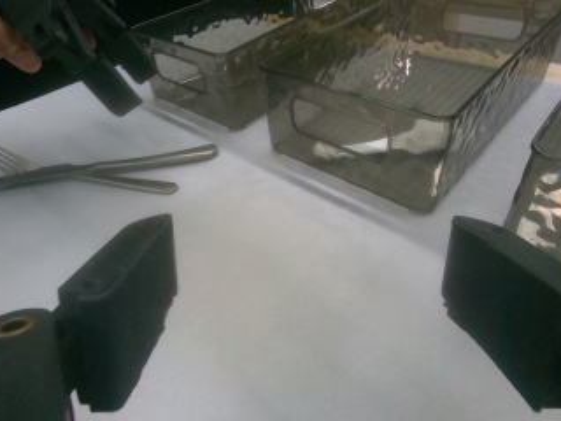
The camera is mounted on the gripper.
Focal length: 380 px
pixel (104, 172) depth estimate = 13 inches
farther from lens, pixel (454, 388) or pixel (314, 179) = pixel (314, 179)
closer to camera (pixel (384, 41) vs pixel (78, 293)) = pixel (78, 293)
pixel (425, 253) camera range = 10 inches
